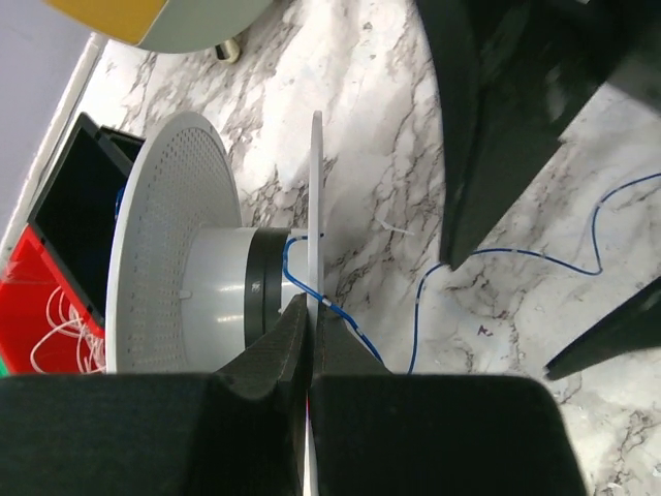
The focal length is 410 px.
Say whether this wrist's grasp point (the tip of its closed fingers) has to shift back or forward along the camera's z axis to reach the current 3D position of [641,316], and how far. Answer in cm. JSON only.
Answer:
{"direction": "back", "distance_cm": 5.9}

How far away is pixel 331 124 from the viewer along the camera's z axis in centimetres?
32.6

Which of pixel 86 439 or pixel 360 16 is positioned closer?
pixel 86 439

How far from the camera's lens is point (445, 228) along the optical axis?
0.458 ft

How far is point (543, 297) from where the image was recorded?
0.257 m

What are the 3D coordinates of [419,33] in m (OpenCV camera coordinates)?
(0.063, -0.162, 0.297)

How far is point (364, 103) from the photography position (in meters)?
0.314

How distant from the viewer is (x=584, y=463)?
0.245 meters

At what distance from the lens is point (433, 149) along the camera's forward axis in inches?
11.42

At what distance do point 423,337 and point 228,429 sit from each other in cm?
26.1

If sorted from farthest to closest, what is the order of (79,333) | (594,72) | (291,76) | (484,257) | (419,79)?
(79,333) → (291,76) → (419,79) → (484,257) → (594,72)

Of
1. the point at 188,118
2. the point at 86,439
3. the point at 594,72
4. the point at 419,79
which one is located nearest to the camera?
the point at 86,439

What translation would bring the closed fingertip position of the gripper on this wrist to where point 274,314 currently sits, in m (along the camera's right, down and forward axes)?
(-0.020, 0.009, 0.035)

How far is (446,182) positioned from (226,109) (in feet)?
0.994

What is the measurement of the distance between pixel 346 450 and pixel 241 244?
0.171m

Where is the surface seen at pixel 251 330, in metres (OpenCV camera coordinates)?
(-0.038, 0.035, 0.186)

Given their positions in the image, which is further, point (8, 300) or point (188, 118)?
point (8, 300)

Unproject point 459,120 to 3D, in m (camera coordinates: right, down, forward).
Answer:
(0.033, -0.035, 0.105)

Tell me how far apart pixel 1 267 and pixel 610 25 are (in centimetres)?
69.1

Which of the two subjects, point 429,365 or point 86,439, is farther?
point 429,365

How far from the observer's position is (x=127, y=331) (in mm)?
134

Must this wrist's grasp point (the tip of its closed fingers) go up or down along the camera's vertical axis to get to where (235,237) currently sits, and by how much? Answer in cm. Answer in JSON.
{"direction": "up", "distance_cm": 2.6}

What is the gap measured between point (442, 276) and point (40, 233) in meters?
0.350

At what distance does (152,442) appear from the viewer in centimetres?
3.0

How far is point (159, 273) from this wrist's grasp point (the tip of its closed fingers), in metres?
0.062

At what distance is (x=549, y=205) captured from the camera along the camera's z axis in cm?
25.7

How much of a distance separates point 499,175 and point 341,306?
0.209m
